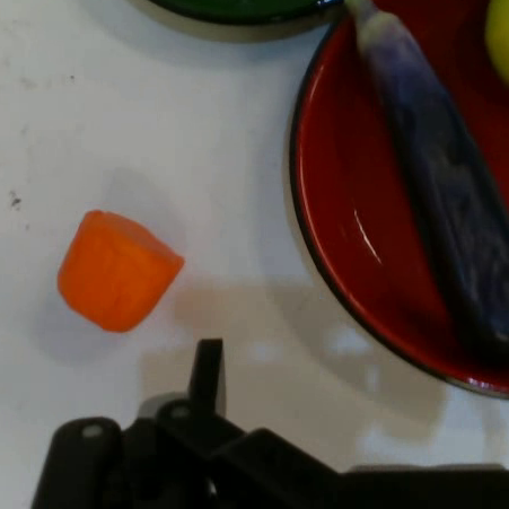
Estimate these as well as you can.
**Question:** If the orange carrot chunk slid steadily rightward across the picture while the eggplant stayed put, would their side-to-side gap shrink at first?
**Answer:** yes

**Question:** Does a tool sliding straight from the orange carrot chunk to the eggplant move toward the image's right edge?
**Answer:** yes

